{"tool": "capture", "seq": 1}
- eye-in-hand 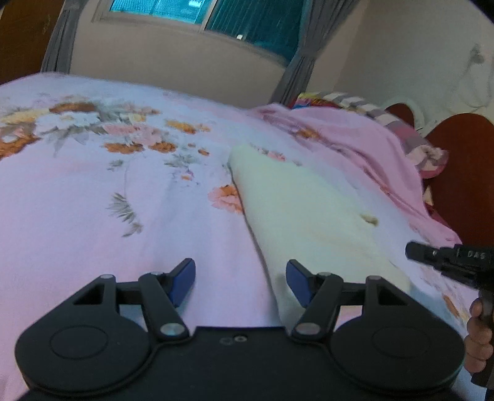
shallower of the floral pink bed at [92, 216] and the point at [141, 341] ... The point at [141, 341].
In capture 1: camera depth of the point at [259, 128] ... 27.1 in.
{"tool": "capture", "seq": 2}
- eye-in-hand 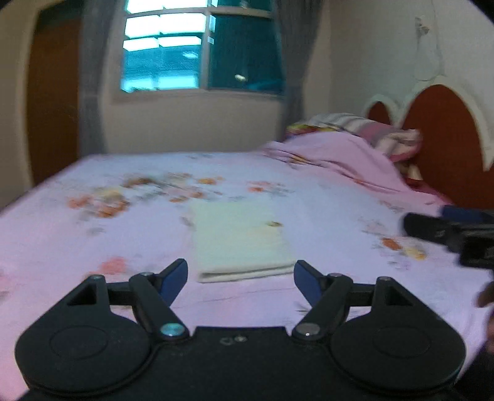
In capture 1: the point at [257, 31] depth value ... 53.1 in.
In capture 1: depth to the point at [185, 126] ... 17.5 in.
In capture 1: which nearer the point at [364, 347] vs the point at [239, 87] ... The point at [364, 347].
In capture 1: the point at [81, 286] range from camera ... 4.2 in.
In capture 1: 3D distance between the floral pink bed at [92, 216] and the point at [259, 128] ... 24.3 in.
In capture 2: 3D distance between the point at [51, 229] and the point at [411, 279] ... 32.5 in.
